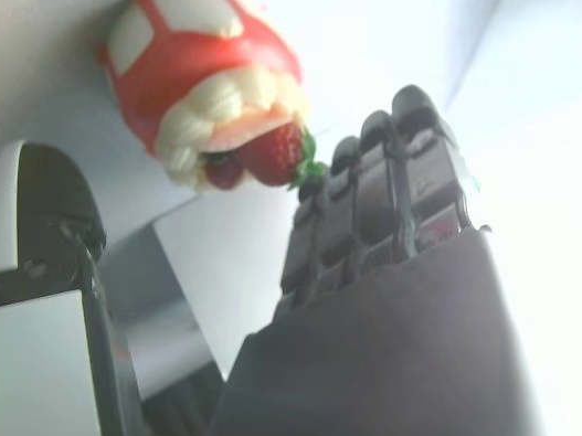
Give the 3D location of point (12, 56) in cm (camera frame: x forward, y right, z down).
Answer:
(11.4, -8.4, -4.9)

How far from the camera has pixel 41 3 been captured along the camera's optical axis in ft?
0.349

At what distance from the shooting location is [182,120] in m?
0.107

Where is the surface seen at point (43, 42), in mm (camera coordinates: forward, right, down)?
(115, -76, -54)

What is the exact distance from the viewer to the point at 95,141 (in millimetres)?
157

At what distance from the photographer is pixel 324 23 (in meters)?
0.165

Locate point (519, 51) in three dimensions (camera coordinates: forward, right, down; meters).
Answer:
(0.216, 0.140, -0.102)

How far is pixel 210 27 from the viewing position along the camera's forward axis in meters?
0.105

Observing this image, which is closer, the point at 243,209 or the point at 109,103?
the point at 109,103

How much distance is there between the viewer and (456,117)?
1.003 ft

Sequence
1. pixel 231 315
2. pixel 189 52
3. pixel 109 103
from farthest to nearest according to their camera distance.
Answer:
pixel 231 315 > pixel 109 103 > pixel 189 52

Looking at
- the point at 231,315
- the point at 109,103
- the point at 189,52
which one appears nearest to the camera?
the point at 189,52

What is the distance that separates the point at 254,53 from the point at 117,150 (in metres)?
0.090

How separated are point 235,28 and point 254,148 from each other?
3.4 centimetres

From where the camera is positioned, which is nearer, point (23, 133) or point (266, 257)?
point (23, 133)

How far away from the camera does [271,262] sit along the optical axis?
20.9 centimetres

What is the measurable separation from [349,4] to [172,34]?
0.094m

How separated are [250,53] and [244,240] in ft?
0.409

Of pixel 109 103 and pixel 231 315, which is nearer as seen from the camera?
pixel 109 103

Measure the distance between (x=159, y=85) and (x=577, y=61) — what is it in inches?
8.04

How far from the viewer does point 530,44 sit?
206 millimetres

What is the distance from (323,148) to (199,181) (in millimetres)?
120

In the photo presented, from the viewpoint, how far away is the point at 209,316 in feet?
0.658
